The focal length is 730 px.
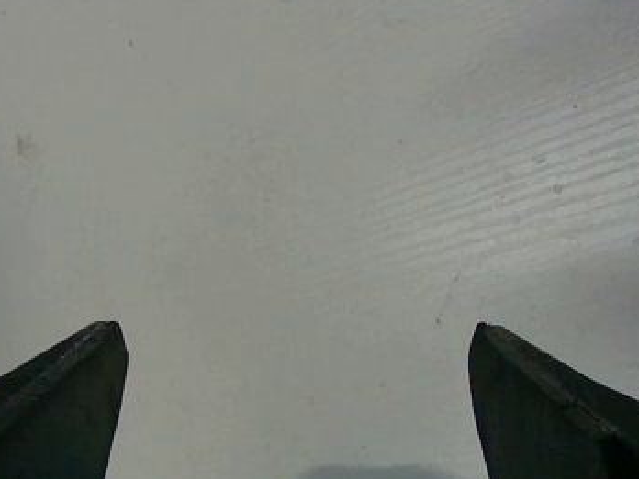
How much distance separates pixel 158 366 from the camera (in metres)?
0.356

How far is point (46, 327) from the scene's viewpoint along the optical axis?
0.411 m

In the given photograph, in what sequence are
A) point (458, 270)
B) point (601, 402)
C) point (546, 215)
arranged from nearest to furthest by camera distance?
1. point (601, 402)
2. point (546, 215)
3. point (458, 270)

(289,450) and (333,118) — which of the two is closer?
(333,118)

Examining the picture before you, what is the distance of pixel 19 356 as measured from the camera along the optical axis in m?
0.431

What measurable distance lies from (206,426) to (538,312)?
0.564 ft

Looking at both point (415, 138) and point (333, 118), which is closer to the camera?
point (415, 138)

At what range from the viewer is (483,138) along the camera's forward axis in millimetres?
247

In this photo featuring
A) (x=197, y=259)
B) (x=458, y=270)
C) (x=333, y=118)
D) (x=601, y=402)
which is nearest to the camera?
(x=601, y=402)

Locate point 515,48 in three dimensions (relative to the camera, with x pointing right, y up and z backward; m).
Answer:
(0.064, 0.063, -0.239)

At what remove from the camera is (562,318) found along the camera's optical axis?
0.776 feet

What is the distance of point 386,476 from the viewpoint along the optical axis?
282mm

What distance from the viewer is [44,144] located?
0.397 m

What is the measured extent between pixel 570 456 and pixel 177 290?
268mm

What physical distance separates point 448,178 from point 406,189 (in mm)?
17

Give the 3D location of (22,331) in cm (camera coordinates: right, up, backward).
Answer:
(-17.8, -5.5, -42.7)

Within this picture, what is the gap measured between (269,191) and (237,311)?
0.056 meters

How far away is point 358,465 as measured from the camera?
29.0 cm

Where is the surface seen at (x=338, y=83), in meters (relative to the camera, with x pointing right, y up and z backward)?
(0.007, 0.060, -0.280)

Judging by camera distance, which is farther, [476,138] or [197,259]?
[197,259]

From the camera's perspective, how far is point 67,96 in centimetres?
38.2

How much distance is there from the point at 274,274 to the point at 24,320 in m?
0.199

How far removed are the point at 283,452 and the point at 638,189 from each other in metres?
0.180
